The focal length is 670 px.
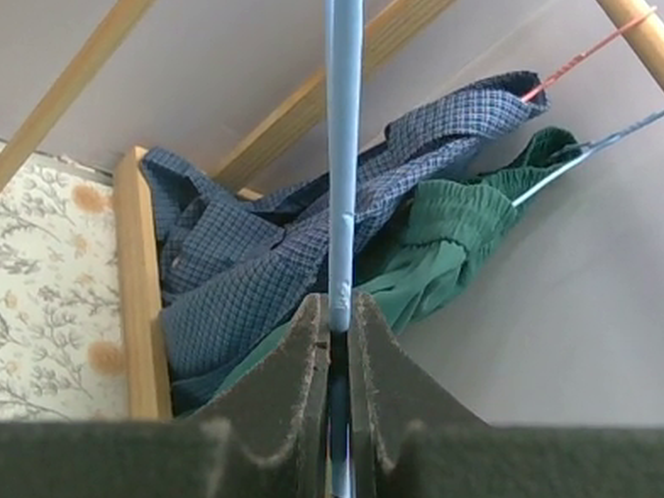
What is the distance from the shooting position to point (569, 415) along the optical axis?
0.637 meters

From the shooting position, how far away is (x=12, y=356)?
0.609 meters

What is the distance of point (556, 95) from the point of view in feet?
2.335

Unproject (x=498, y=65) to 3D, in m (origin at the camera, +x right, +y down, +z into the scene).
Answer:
(0.201, -0.221, 0.786)

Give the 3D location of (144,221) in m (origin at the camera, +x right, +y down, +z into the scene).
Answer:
(-0.210, -0.032, 0.752)

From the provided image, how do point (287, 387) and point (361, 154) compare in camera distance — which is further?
point (361, 154)

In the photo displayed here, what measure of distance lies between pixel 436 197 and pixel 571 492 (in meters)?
0.423

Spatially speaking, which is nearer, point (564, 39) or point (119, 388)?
point (119, 388)

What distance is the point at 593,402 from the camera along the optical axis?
0.624 meters

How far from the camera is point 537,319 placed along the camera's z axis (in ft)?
2.229

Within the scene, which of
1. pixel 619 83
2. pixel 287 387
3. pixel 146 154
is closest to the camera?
pixel 287 387

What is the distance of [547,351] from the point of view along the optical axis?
664mm

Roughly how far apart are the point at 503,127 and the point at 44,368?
465 millimetres

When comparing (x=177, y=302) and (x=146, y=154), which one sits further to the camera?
(x=146, y=154)

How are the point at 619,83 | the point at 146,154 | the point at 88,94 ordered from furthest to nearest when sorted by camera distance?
the point at 146,154, the point at 88,94, the point at 619,83

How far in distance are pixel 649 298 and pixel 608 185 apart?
0.121 m

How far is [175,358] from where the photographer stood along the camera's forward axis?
0.646 metres

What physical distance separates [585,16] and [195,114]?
462 millimetres

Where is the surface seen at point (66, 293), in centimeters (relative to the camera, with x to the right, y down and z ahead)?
(-27.1, 4.5, 68.6)

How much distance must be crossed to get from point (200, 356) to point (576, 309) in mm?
365

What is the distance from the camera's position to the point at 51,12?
630 mm

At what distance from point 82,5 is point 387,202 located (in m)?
0.389

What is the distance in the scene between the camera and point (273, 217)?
32.64 inches
